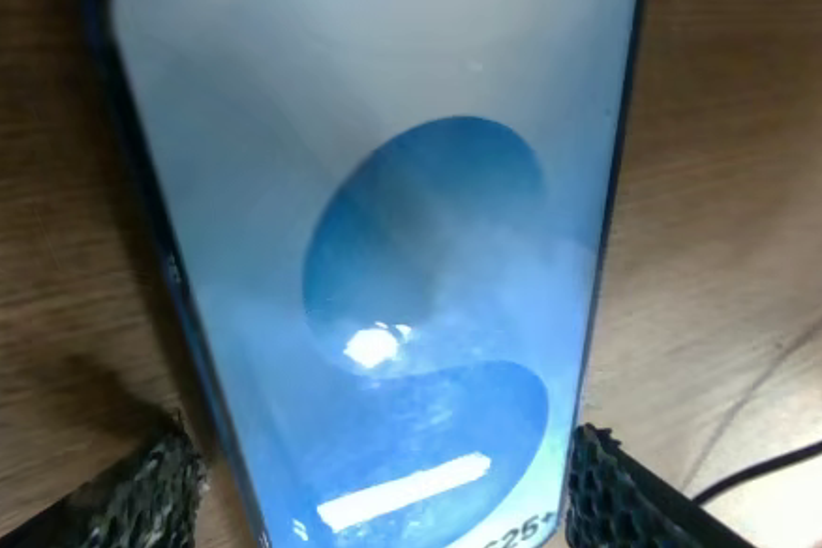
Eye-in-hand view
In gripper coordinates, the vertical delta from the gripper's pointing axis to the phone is 6.0 cm up.
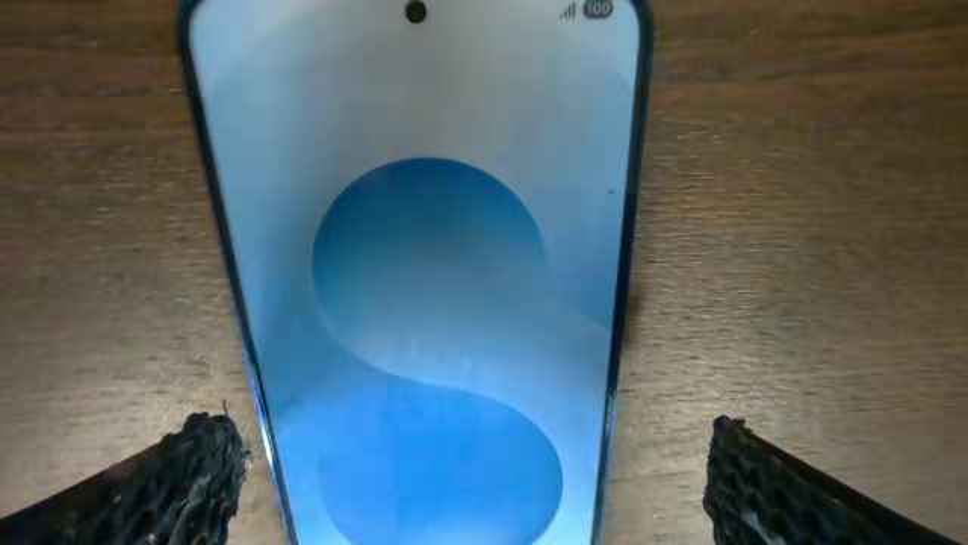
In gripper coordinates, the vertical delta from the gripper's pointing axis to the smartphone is 5.8 cm up.
